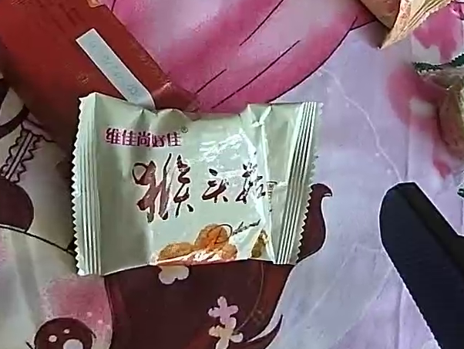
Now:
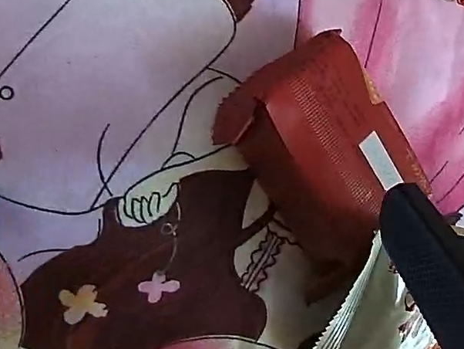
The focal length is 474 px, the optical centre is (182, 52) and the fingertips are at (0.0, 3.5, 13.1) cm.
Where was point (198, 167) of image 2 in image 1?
out of view
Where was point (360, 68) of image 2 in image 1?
out of view
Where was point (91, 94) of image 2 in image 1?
out of view
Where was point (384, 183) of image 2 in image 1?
[104, 70]
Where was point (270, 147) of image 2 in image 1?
[0, 51]
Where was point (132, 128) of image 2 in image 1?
out of view
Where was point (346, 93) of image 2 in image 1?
out of view
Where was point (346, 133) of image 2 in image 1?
[62, 31]
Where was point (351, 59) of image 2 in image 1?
out of view
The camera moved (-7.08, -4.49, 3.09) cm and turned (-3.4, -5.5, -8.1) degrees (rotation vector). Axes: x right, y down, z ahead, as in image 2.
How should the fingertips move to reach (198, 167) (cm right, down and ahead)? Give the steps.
In image 1: out of view, so can't triangulate
Estimated depth ≈ 13.4 cm
Right of the camera = (x - centre x) * depth / focal length = (198 - 182) * 13.4 / 474 = 0.5 cm
Down from the camera = (y - centre y) * depth / focal length = (167 - 52) * 13.4 / 474 = 3.3 cm
From the fingertips = (right, down, depth) - fingertips = (0.5, 3.3, 13.4) - (0.0, 3.5, 13.1) = (0.5, -0.2, 0.3) cm
Is that point where the fingertips would close? yes
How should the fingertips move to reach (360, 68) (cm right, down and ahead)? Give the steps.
In image 1: out of view, so can't triangulate
Estimated depth ≈ 13.7 cm
Right of the camera ≈ 5.4 cm
Down from the camera ≈ 0.5 cm
From the fingertips = (right, down, depth) - fingertips = (5.4, 0.5, 13.7) - (0.0, 3.5, 13.1) = (5.4, -3.0, 0.6) cm
Is that point where the fingertips would close? no
